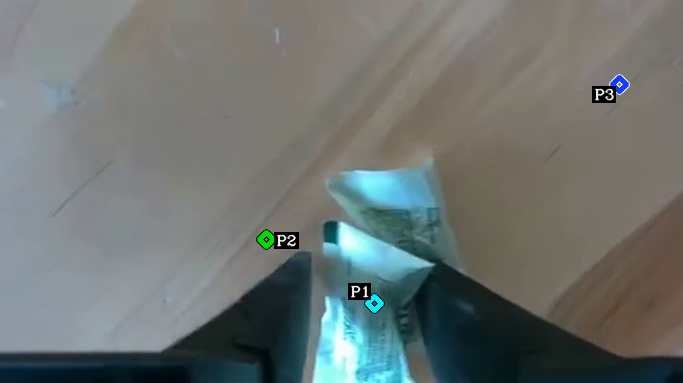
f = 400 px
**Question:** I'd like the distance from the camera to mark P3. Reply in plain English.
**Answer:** Roughly 0.104 m from the viewpoint.

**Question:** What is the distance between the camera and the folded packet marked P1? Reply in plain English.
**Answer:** 0.094 m.

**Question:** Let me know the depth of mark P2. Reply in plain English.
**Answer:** Around 0.107 m.

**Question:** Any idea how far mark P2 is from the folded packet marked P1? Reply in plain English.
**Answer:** roughly 0.034 m

